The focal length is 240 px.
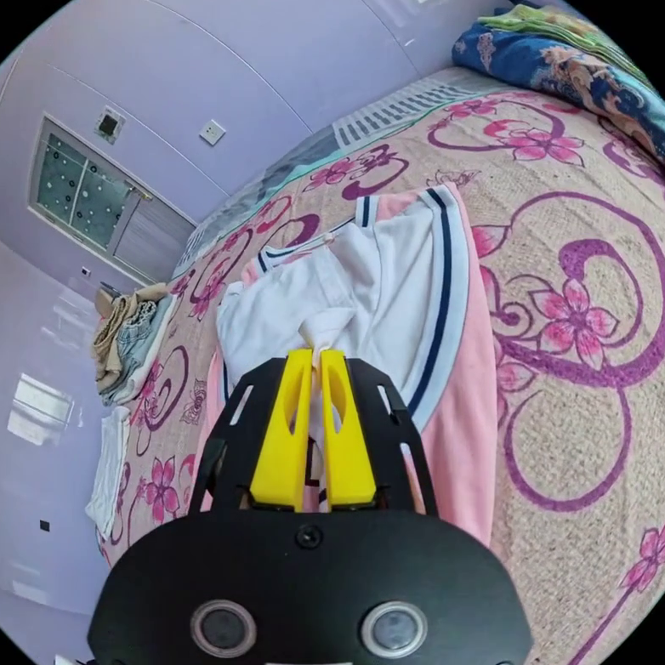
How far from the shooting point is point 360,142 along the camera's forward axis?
1.809 feet

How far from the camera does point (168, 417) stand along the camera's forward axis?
1.221 feet

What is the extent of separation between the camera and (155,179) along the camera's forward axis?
0.97m

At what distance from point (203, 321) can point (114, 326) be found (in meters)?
0.33

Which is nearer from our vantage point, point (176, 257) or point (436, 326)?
point (436, 326)

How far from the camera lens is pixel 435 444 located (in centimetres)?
13.2

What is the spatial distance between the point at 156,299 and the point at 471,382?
0.81 m

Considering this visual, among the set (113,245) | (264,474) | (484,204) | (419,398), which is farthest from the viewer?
(113,245)

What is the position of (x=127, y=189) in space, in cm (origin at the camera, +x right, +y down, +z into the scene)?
(-120.5, -91.2, 97.3)

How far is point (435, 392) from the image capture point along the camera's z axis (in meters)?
0.15

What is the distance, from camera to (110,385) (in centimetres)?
53.5

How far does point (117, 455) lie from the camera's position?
0.41 meters

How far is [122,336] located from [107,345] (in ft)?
0.16

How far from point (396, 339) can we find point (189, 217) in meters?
1.56

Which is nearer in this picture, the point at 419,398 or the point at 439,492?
the point at 439,492

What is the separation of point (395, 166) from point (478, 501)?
17.78 inches

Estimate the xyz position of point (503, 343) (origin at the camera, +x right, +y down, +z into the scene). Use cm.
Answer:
(12.1, 0.6, 14.6)

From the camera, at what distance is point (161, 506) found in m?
0.26

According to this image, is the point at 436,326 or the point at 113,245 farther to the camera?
the point at 113,245

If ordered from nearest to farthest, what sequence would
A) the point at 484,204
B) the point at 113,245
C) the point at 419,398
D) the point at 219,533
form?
1. the point at 219,533
2. the point at 419,398
3. the point at 484,204
4. the point at 113,245

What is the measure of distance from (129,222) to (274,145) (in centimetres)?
112.0

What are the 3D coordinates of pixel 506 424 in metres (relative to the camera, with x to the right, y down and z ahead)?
(0.110, 0.054, 0.121)

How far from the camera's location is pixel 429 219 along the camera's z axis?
23.0 centimetres
